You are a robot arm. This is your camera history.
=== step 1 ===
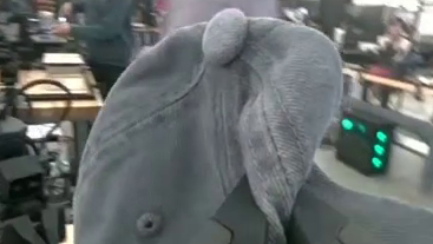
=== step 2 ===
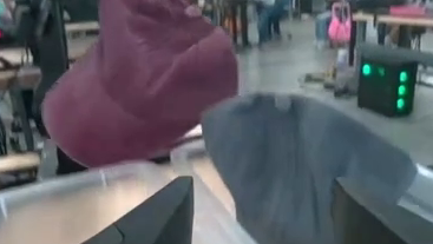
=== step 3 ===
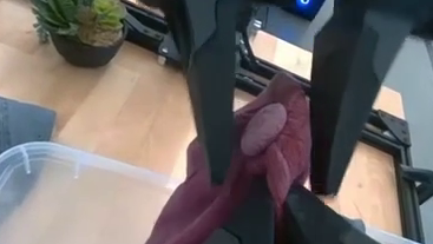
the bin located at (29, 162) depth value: 0.28 m.
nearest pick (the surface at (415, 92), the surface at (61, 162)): The surface at (61, 162).
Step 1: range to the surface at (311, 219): 0.08 m.
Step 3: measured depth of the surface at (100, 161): 0.29 m.
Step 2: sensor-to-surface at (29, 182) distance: 0.66 m.
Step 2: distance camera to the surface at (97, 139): 0.37 m.
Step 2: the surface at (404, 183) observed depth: 0.31 m.
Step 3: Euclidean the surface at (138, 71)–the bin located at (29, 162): 0.31 m.
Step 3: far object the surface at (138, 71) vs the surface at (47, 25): The surface at (138, 71).
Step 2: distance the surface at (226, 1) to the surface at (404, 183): 5.15 m.
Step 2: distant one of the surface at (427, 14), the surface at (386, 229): The surface at (427, 14).
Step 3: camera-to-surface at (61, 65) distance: 0.53 m.
